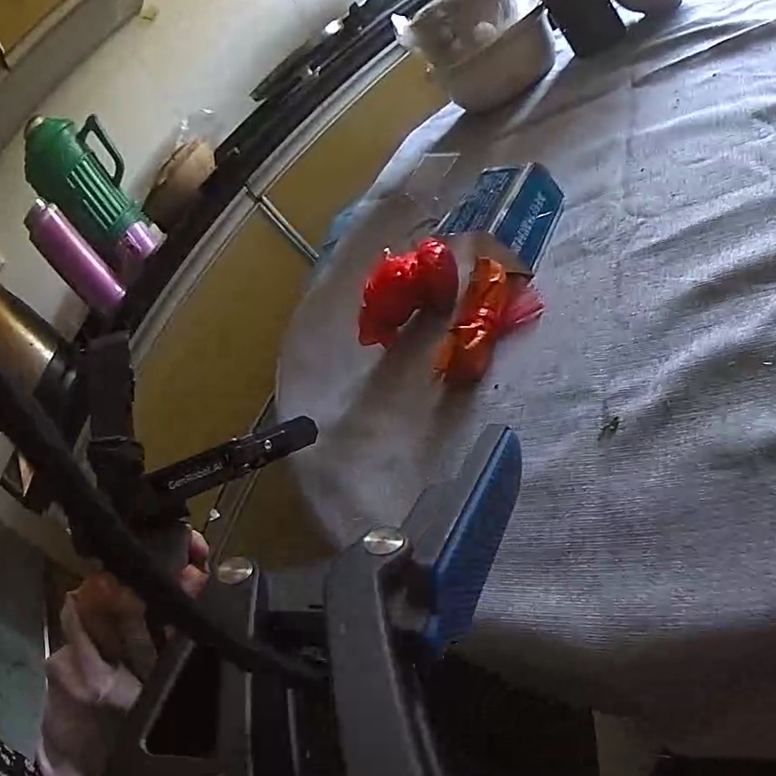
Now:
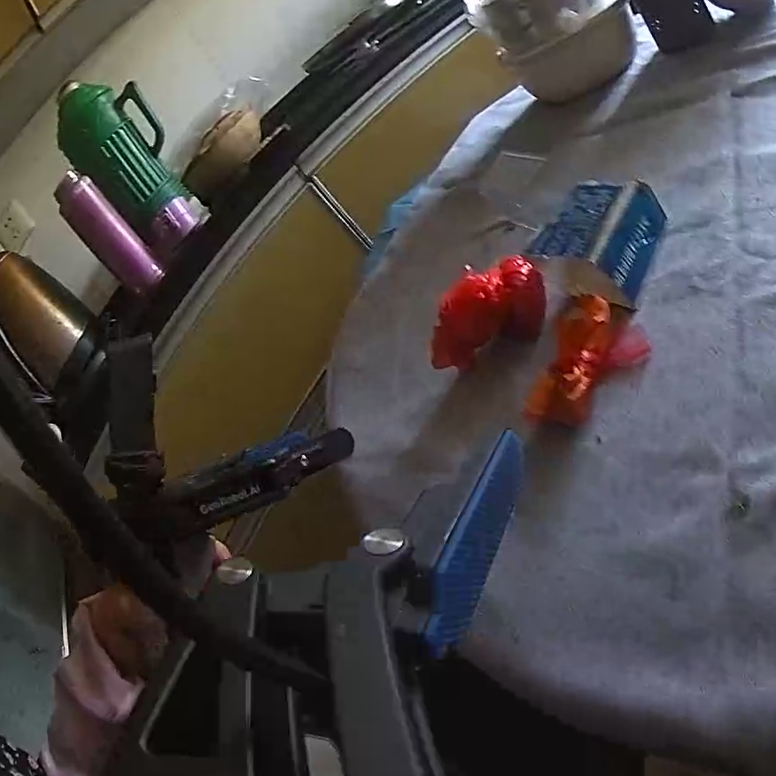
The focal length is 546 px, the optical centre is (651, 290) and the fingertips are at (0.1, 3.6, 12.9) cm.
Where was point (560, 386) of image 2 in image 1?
[460, 341]
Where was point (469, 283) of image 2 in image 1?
[387, 264]
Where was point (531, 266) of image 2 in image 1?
[444, 246]
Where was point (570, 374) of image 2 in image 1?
[466, 327]
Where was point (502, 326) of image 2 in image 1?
[420, 303]
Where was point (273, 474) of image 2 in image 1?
[235, 451]
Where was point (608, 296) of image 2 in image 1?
[506, 263]
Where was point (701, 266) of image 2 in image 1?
[590, 231]
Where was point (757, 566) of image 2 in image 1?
[626, 480]
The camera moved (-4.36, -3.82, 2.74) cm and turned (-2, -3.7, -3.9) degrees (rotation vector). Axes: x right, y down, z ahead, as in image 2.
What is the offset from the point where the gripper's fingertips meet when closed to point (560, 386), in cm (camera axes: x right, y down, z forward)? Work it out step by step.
Same point in image 1: (460, 341)
Lens distortion: small
Without the rotation = (460, 341) rotated by (2, 3.7, 3.9) degrees = (497, 309)
Parallax in y = 309 − 386 = -77 px
Pixels from centre = 309 − 290 = 19 px
Depth = (focal length × move down − pixels from centre × move ahead) ÷ parallax = (546 × (-3.82) − 19 × 2.74) ÷ (-77) = (-2085.72 − 52.06) ÷ (-77) = -2137.78 ÷ (-77) = 27.8 cm
Right of the camera = (x − centre x) × depth ÷ focal length = (560 − 651) × 27.8 ÷ 546 = -4.6 cm
Down from the camera = (y − centre y) × depth ÷ focal length = (386 − 290) × 27.8 ÷ 546 = 4.9 cm
Offset = (right, down, depth) − fingertips = (-4.6, 4.9, 27.8) − (0.1, 3.6, 12.9) = (-4.7, 1.3, 14.9) cm
Between the fingers? no
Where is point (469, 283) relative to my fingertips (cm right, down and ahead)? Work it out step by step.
Same point in image 1: (387, 264)
Lens distortion: too large to triangulate
Depth ≈ 33.3 cm
Right of the camera ≈ -11.6 cm
Down from the camera ≈ -0.4 cm
Offset = (right, down, depth) − fingertips = (-11.6, -0.4, 33.3) − (0.1, 3.6, 12.9) = (-11.7, -4.0, 20.4) cm
Between the fingers? no
